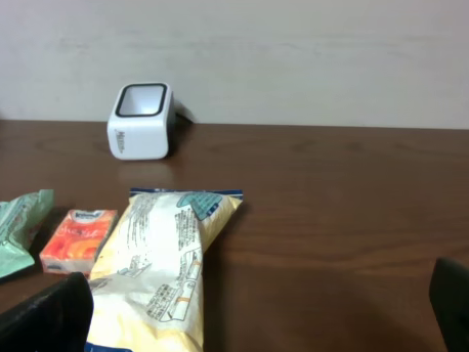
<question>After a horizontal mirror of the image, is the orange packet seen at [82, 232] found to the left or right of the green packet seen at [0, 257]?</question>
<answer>left</answer>
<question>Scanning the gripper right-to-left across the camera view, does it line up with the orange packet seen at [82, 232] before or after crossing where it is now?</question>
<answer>after</answer>
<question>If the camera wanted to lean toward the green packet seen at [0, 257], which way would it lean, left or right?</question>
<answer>left</answer>
